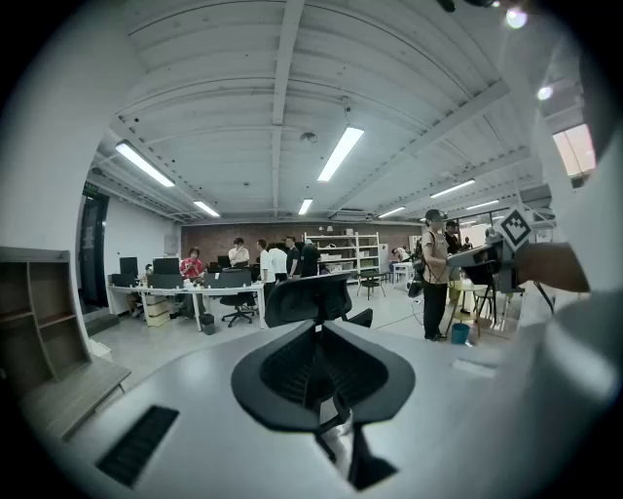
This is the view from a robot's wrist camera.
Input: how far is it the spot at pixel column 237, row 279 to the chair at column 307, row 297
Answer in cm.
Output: 221.6 cm
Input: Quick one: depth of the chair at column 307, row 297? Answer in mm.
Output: 462 mm
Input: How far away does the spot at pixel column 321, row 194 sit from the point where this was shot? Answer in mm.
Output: 4074 mm
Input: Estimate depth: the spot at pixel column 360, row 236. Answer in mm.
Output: 5221 mm
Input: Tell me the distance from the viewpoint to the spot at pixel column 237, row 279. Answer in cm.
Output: 226.1 cm
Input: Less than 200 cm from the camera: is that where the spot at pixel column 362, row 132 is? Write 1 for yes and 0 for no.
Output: 1
